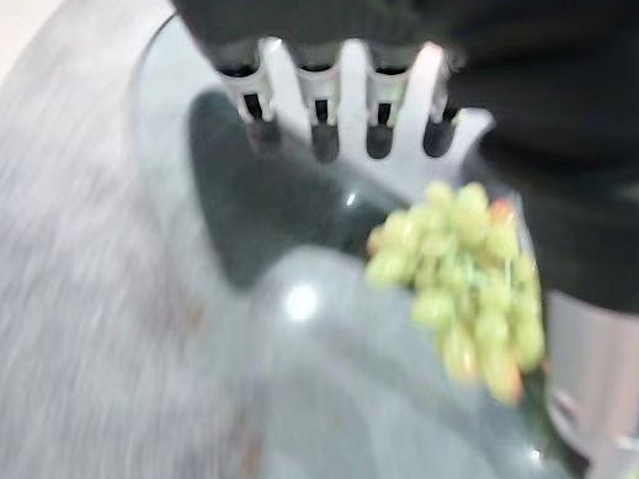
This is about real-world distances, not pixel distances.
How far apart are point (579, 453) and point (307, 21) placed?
0.423ft

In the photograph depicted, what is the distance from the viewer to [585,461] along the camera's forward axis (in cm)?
10.0

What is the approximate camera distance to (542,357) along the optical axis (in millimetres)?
201

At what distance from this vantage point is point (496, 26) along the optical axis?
4.9cm

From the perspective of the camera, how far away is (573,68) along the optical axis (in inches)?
1.71

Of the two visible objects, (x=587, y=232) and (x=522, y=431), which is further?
(x=522, y=431)

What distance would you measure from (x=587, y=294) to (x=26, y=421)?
11.23 inches

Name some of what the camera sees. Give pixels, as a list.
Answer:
- grapes [468, 283]

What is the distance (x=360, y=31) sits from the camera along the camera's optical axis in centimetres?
7.9

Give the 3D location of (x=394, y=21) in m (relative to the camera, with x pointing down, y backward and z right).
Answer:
(-0.040, -0.070, 0.014)

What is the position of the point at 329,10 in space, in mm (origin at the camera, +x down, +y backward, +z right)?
(-44, -74, 2)

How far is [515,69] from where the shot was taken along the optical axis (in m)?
0.051

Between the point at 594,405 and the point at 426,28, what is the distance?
87mm

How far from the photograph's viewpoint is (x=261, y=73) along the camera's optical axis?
12.6 cm

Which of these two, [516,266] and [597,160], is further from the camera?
[516,266]

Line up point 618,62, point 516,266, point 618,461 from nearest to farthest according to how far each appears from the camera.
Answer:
point 618,62, point 618,461, point 516,266

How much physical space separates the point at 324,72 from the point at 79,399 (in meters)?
0.234

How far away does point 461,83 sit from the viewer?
59 millimetres
